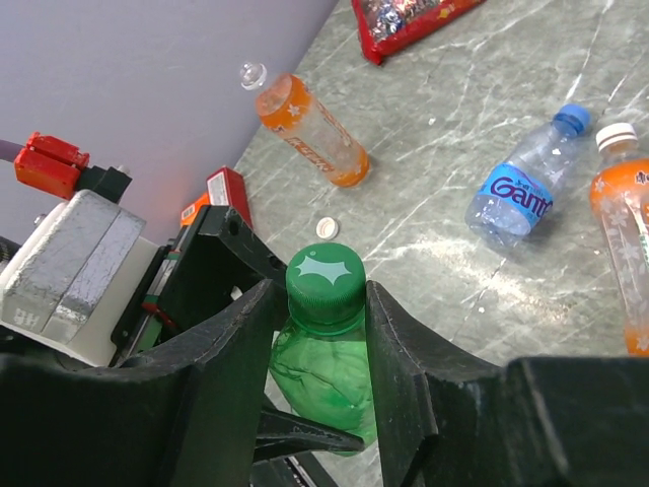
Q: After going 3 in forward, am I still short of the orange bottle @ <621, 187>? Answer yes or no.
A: yes
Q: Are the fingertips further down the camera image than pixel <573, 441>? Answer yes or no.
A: No.
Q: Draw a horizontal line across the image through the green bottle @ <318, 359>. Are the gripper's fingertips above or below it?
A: In the image, the gripper's fingertips are above the green bottle @ <318, 359>.
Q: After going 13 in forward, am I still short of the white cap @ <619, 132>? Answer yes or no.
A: no
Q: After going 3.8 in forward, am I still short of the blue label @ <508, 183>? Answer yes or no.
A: yes
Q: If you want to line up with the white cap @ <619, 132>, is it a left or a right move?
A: For the white cap @ <619, 132>, it's right.
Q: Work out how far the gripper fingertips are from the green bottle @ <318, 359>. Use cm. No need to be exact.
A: 4 cm from the fingertips.
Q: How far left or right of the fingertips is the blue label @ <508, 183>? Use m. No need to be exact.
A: Best guess: 0.17 m right.
